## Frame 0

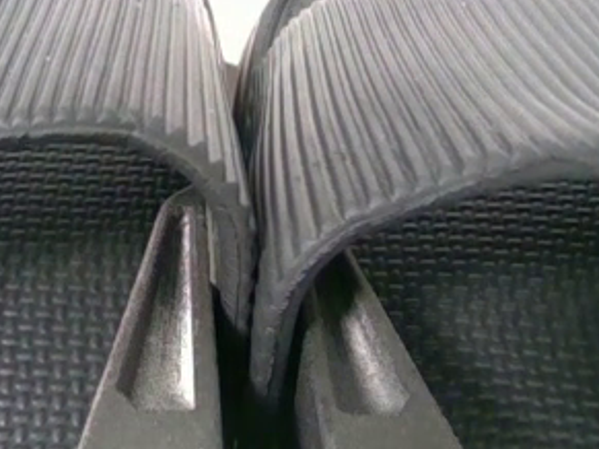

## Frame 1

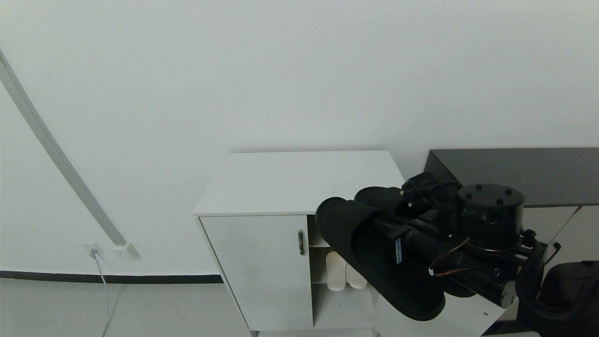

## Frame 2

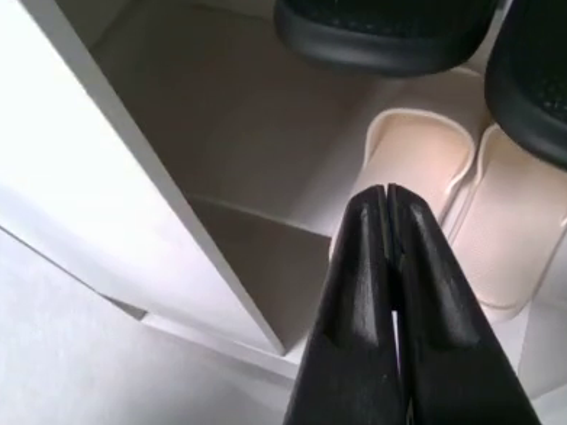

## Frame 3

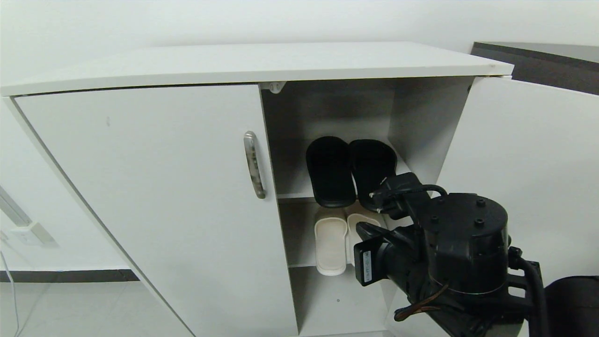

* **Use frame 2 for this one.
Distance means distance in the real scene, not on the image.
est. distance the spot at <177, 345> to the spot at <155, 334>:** 4.2 cm
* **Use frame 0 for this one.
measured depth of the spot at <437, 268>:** 17.4 cm
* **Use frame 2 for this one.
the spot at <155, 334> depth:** 75.0 cm
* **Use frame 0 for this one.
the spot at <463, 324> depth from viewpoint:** 17.2 cm
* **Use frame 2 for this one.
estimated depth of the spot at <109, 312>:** 80.0 cm
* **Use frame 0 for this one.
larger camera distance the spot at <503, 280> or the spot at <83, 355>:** the spot at <503, 280>
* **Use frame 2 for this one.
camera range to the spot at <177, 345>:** 73.2 cm
